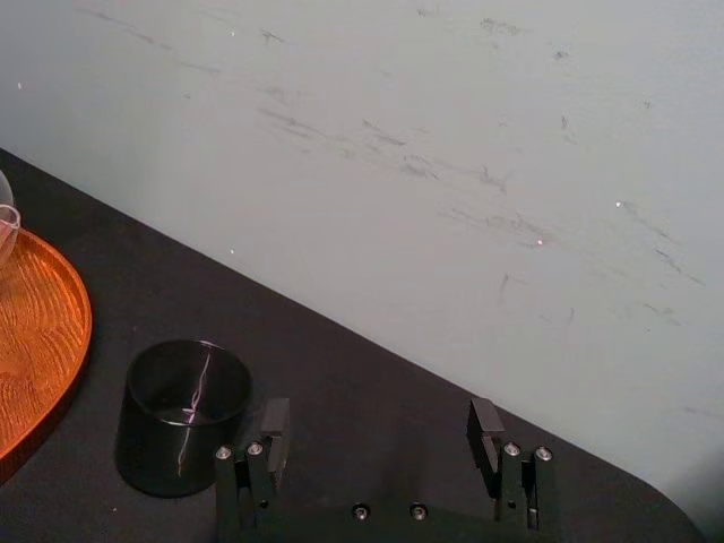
The point at (x=346, y=106) lies at roughly 37.0 cm from the camera.
The point at (x=605, y=265) lies at roughly 34.8 cm from the camera.
The point at (x=230, y=371) lies at roughly 27.0 cm from the camera.
The point at (x=509, y=458) lies at roughly 15.0 cm from the camera.
